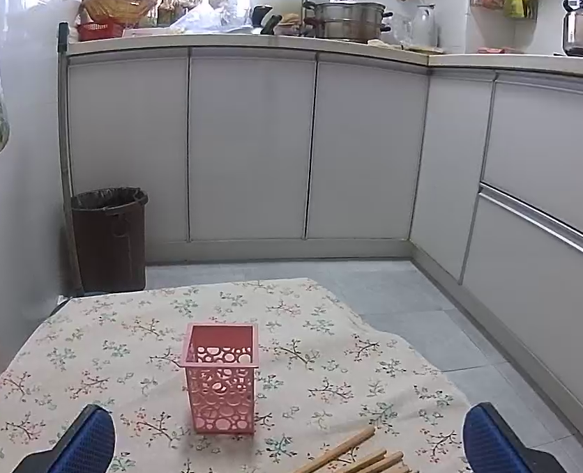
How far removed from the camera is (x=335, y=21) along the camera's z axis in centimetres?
149.4

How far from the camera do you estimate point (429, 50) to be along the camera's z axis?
164.0cm

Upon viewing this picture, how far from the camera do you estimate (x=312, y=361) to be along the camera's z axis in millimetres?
573

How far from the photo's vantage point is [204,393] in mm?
419

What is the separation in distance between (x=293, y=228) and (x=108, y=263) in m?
0.66

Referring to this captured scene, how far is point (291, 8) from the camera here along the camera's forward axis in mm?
1552

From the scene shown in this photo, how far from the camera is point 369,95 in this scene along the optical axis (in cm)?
140.4

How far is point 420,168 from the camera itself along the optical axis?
1.52 metres

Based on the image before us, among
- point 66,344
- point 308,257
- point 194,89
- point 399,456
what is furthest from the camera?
point 308,257

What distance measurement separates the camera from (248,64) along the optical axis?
4.271ft

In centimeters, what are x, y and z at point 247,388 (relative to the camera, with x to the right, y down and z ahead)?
(-4.6, 15.4, 41.8)

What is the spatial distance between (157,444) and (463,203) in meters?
1.13

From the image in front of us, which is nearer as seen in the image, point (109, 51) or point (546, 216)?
point (546, 216)

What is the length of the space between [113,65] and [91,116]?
18.2cm

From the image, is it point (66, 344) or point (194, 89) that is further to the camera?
point (194, 89)

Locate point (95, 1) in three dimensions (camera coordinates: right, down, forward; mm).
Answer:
(-650, -820, 1191)

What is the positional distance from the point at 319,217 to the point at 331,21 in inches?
29.99
